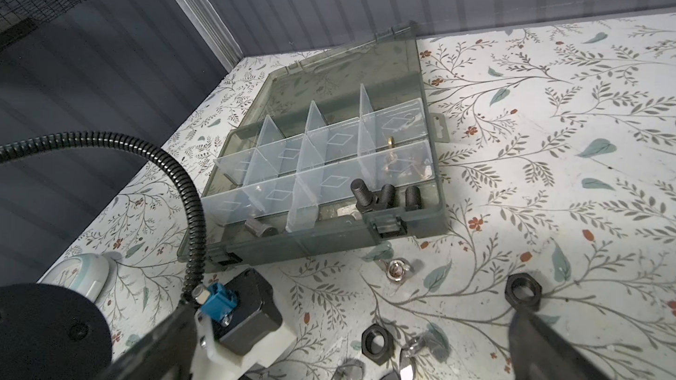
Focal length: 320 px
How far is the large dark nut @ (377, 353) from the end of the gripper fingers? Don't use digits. One hundred eighty-one millimetres.
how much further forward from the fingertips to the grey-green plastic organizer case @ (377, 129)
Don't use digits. Two hundred seventy-one millimetres.
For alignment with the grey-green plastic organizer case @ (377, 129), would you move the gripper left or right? Right.
